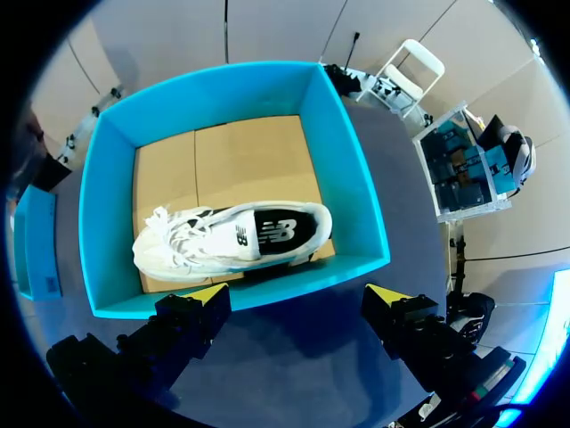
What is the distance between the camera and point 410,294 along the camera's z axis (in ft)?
1.112

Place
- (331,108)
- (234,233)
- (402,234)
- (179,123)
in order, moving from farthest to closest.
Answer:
1. (402,234)
2. (179,123)
3. (331,108)
4. (234,233)

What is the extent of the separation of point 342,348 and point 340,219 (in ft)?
0.815

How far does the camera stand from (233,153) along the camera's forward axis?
0.304 m

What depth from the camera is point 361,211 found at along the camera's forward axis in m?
0.218

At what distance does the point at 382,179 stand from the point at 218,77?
0.364 meters

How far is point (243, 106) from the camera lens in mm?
278

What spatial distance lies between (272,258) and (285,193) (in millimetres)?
143

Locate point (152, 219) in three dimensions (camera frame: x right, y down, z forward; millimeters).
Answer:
(-188, 1, 190)

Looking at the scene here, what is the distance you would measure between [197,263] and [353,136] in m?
0.233

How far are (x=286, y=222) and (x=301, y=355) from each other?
0.252m

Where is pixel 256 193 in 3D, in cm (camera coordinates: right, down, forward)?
(-6.7, -4.2, 30.3)

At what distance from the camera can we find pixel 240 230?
19.0cm

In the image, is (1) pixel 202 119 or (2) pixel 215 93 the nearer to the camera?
(2) pixel 215 93

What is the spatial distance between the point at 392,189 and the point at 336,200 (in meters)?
0.182

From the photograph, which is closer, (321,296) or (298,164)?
(321,296)

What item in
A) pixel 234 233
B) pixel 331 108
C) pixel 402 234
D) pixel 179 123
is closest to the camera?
pixel 234 233

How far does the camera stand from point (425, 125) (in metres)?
1.633

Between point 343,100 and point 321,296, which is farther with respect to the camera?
point 343,100

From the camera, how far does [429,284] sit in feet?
1.175

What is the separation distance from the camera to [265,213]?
20.4 centimetres

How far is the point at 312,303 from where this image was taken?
29.5cm

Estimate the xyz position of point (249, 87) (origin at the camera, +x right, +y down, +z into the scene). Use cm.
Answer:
(-7.6, -20.8, 23.8)
